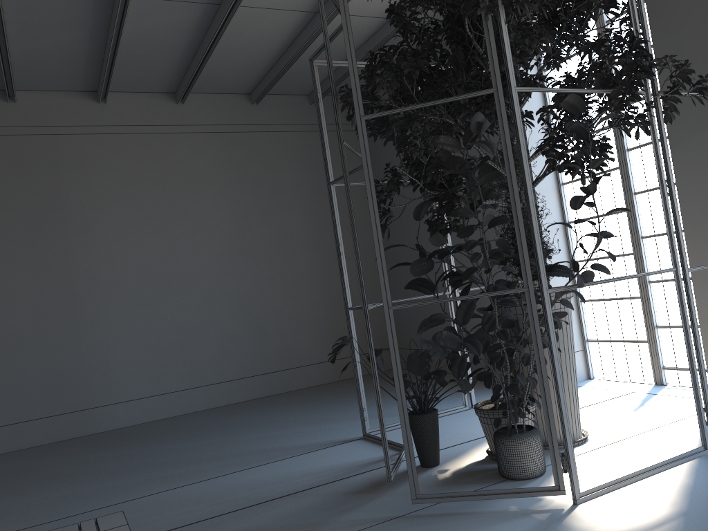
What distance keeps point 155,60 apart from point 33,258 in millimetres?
2817

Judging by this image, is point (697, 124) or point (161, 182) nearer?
point (697, 124)

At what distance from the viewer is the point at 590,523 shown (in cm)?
299

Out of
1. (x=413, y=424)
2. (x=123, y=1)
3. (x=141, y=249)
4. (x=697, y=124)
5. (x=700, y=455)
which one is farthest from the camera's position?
(x=141, y=249)

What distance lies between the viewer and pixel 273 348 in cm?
867

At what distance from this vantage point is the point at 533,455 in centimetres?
373

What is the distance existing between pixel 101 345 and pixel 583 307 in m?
5.75

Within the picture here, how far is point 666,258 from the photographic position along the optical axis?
18.3ft

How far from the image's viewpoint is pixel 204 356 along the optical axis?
324 inches

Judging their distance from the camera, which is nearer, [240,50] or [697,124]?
[697,124]

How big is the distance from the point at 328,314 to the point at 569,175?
4.08 meters

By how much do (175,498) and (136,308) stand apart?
13.2 feet

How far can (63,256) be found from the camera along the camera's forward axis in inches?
299

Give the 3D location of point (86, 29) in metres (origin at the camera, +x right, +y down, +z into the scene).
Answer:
(-2.74, -2.42, 6.28)

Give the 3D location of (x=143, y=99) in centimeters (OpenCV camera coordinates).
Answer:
(-282, -222, 822)

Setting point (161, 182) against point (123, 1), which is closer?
point (123, 1)

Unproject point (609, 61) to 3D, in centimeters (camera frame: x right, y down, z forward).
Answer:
(193, -154, 463)

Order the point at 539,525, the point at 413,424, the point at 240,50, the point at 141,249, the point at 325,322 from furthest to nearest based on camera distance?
the point at 325,322
the point at 141,249
the point at 240,50
the point at 413,424
the point at 539,525

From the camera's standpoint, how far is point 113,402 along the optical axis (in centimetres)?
768

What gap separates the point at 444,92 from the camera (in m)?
4.12

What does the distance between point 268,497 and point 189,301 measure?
4.56 meters

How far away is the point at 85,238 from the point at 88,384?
1.82 metres

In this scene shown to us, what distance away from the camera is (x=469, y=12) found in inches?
133
